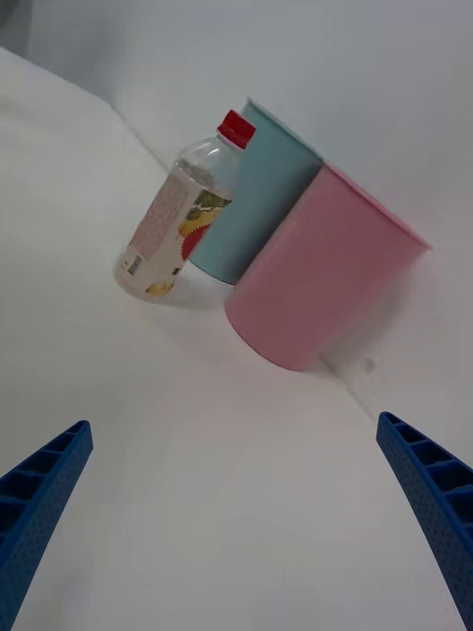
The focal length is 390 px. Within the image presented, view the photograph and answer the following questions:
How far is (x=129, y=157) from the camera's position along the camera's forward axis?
75.7cm

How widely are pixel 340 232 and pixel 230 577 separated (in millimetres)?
328

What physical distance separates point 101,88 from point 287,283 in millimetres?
868

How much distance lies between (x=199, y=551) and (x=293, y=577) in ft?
0.259

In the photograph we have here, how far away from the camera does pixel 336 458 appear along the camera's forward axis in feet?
1.375

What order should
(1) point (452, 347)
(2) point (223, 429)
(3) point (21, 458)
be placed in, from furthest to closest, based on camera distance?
(1) point (452, 347) > (2) point (223, 429) > (3) point (21, 458)

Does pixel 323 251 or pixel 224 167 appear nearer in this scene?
pixel 224 167

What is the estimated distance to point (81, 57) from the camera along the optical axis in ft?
3.454

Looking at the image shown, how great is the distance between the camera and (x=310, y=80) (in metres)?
0.618

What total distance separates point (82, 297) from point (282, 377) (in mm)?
252

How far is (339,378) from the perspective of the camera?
1.897ft

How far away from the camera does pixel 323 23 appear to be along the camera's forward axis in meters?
0.603

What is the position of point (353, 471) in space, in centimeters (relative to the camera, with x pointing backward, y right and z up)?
(-42.1, 13.2, -16.7)

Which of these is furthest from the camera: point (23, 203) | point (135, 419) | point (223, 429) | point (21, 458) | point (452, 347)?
point (452, 347)

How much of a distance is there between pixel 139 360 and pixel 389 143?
0.458 meters

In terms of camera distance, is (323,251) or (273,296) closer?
(323,251)

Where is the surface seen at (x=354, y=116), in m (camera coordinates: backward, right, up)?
(-0.572, 0.182, 0.301)

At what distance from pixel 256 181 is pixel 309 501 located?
378 mm

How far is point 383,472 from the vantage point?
1.492 feet

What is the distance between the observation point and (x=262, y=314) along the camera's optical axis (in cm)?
47.5

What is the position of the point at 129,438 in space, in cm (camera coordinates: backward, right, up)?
(-28.3, -7.5, -8.8)

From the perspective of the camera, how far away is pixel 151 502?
10.08 inches

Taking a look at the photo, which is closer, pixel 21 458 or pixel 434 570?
pixel 21 458
